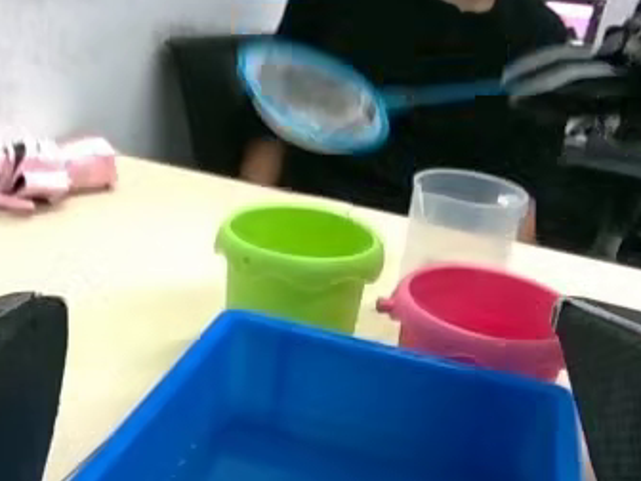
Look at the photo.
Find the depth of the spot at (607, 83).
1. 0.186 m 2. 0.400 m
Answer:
2
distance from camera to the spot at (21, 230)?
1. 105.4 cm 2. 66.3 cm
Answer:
2
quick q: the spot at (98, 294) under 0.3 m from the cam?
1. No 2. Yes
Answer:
1
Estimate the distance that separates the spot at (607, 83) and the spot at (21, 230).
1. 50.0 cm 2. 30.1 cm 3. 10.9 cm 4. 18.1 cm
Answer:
1
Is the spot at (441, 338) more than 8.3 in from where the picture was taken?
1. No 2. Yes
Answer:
2
